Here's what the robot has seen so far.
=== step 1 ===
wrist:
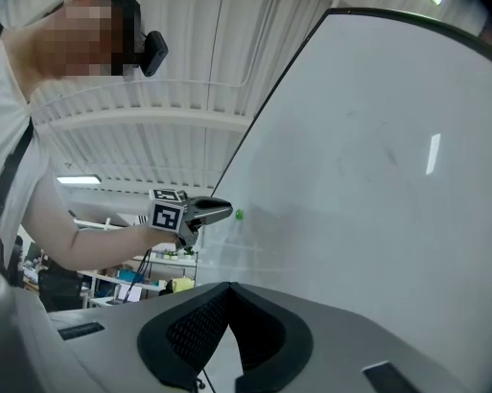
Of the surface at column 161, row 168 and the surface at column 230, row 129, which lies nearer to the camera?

surface at column 230, row 129

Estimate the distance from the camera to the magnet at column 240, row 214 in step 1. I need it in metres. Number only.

0.39

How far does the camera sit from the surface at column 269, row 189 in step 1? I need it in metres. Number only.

0.29

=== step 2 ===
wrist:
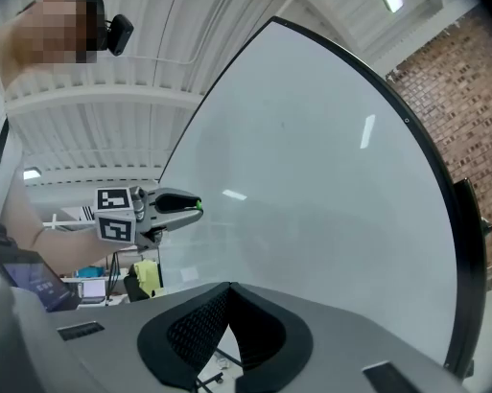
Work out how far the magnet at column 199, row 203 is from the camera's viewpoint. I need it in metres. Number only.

0.29

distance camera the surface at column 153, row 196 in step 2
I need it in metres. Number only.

0.26

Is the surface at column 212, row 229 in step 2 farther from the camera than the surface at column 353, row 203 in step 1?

yes

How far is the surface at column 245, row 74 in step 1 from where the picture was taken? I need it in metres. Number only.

1.21

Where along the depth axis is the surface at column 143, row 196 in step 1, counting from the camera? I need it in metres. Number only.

2.77

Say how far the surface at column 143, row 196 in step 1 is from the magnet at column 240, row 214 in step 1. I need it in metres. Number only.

3.29

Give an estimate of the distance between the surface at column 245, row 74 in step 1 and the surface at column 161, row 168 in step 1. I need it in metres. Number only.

1.97

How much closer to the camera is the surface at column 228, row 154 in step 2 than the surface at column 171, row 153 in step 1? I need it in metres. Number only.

1.65

